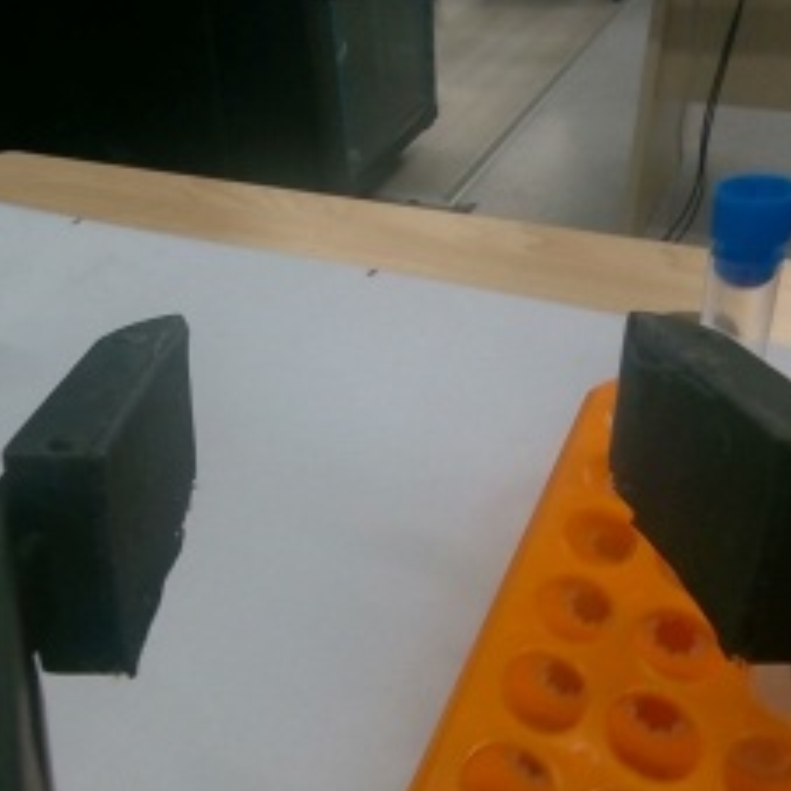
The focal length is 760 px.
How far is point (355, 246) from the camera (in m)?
0.44
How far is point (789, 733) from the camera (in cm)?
14.9
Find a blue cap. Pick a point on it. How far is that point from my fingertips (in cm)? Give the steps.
Where the fingertips would meet: pixel (409, 422), depth ≈ 11.2 cm
Blue cap: pixel (754, 215), depth ≈ 14.9 cm
Ahead = object depth − fingertip depth = 14.9 − 11.2 = 3.7 cm
Right of the fingertips ≈ 7.1 cm
Down from the fingertips ≈ -3.8 cm
Total distance = √(ahead² + right² + down²) = √(3.7² + 7.1² + (-3.8)²) = 8.9 cm
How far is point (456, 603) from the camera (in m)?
0.23
